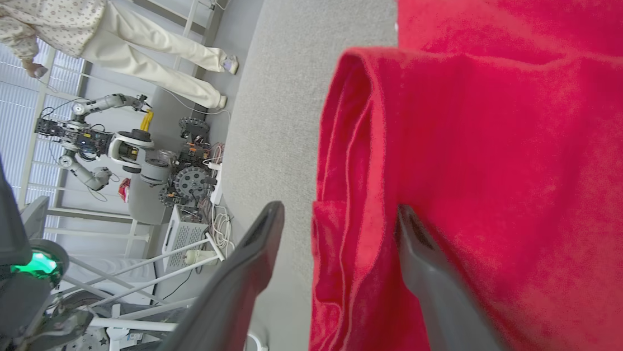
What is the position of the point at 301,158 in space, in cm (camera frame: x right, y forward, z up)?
(-0.9, 24.0, 1.5)

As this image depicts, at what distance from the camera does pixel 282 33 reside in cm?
32.4

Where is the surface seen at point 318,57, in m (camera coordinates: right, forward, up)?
(0.006, 0.242, 0.102)

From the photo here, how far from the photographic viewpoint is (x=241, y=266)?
79mm

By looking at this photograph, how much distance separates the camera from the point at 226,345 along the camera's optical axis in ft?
0.205

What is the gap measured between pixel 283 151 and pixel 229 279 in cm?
20.3

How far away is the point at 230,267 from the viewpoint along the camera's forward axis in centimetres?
7.9

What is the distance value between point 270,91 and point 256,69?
80mm

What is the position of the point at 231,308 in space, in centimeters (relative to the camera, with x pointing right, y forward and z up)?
(-2.0, 6.9, -3.4)

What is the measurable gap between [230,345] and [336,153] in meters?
0.083

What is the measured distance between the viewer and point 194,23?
2.313 metres

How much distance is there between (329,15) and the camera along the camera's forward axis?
0.237 meters

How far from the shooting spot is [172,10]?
2229 mm

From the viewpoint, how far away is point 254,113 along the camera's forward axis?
360mm

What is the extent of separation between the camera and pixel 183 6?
2.248m

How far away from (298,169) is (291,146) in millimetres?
30
